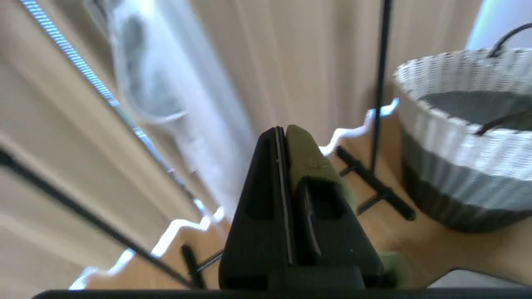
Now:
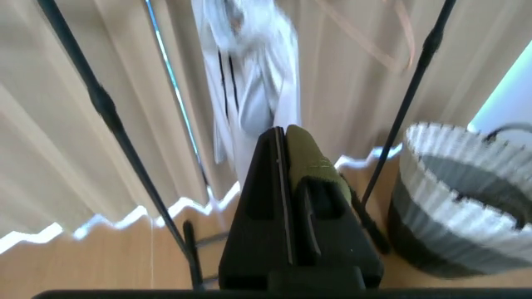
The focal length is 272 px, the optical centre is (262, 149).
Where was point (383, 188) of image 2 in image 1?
[390, 148]
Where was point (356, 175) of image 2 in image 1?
[356, 144]
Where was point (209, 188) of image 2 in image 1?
[197, 201]
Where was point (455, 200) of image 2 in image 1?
[476, 135]
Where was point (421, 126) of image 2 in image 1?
[412, 63]
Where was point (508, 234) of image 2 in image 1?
out of view
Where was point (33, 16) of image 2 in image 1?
out of view
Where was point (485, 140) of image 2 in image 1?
[491, 55]
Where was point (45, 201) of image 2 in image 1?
[14, 269]
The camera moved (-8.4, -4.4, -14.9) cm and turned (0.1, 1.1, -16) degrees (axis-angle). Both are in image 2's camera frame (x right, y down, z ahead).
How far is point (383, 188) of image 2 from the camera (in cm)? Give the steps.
In image 1: (390, 148)
Lens distortion: small
Without the rotation = (390, 148) rotated by (-0.1, -1.1, 16) degrees = (379, 183)
Shift in y = 183 - 188 = -5 px, too small to triangulate
Depth ≈ 127.0 cm
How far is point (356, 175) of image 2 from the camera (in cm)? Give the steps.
In image 1: (356, 144)
Lens distortion: small
Without the rotation = (356, 144) rotated by (-0.1, -1.1, 16) degrees = (348, 170)
Shift in x = 348 - 356 = -8 px, too small to triangulate
Depth ≈ 134.4 cm
